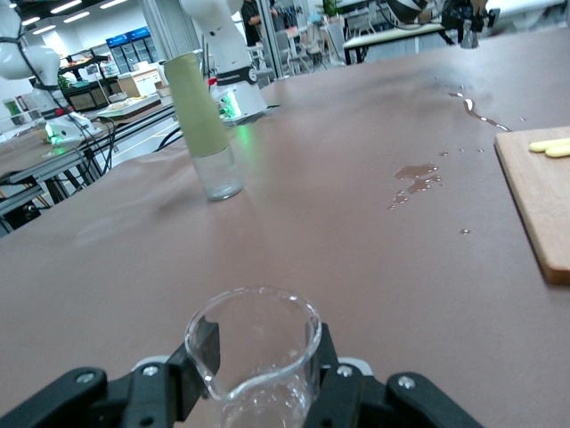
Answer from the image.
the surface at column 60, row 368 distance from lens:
13.4 in
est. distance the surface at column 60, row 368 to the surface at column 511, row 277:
17.3 in
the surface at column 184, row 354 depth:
5.0 in
